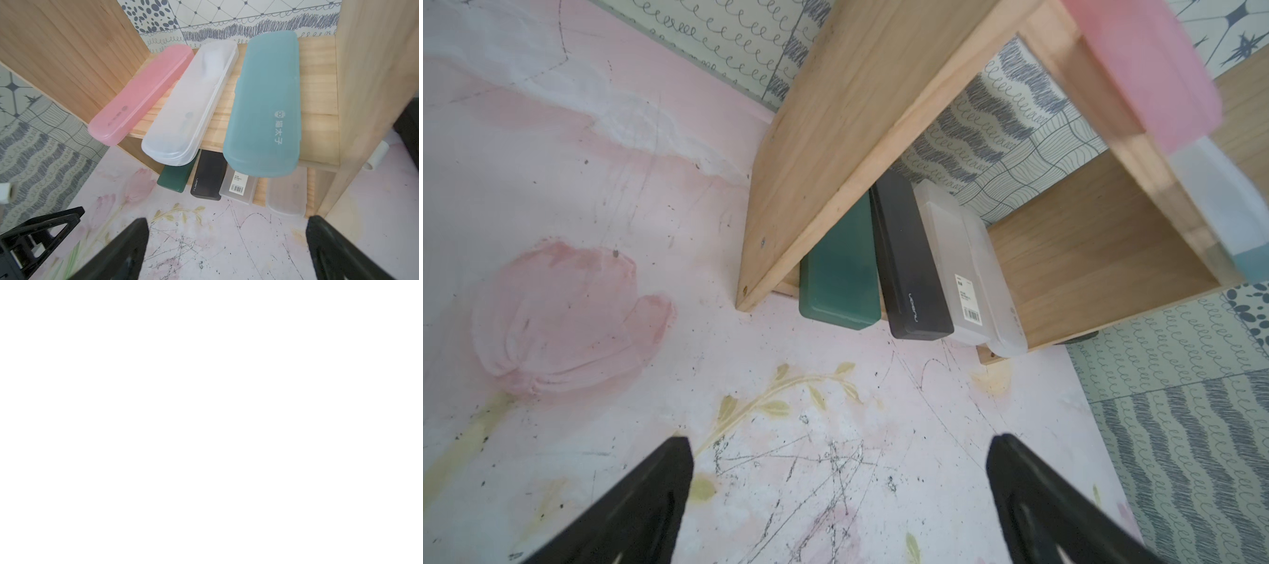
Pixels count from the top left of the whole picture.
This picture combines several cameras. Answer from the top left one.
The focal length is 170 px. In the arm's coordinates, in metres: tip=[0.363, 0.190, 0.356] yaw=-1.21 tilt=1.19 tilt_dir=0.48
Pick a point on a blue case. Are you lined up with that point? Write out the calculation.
Blue case: pixel (263, 111)
Where the gripper would land if lowered straight down: (273, 268)
Gap right in the image ≈ 0.032 m (as if seen from straight overhead; perspective puts the point's pixel left of the landing spot)
Gap up in the image ≈ 0.110 m
Image right, in the arm's axes = (cos(yaw), sin(yaw)) = (cos(-1.21), sin(-1.21)) = (0.353, -0.936)
Image up, in the arm's axes = (-sin(yaw), cos(yaw)) = (0.936, 0.353)
Move = gap right × image right + gap up × image up = 0.032 × (0.353, -0.936) + 0.110 × (0.936, 0.353) = (0.114, 0.009) m
New position = tip + move = (0.363, 0.190) + (0.114, 0.009) = (0.477, 0.199) m
Distance to move = √(0.114² + 0.009²) = 0.114 m
Lined up (within 0.02 m)? 0.114 ≥ 0.02, so no
